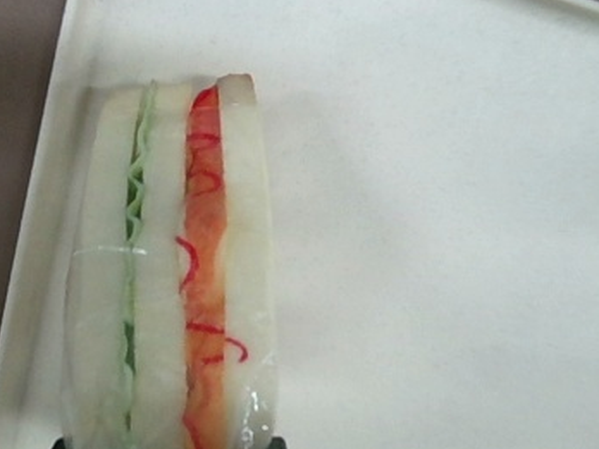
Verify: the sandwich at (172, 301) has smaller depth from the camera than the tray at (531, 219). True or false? True
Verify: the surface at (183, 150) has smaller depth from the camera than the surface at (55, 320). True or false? True
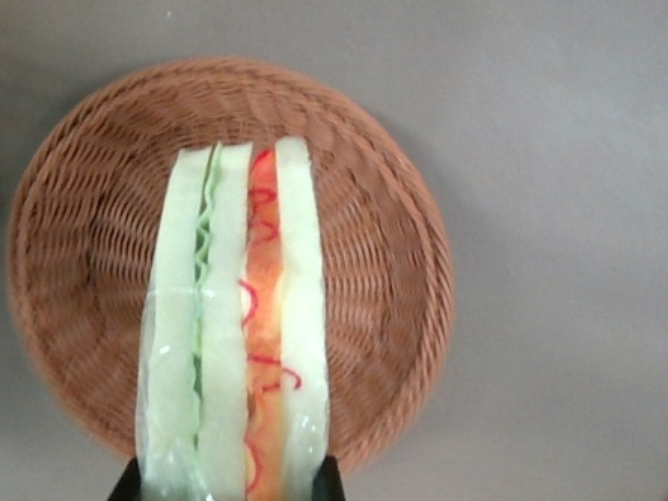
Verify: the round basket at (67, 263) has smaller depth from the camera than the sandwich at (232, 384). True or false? False
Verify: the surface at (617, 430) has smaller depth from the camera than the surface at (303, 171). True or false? False
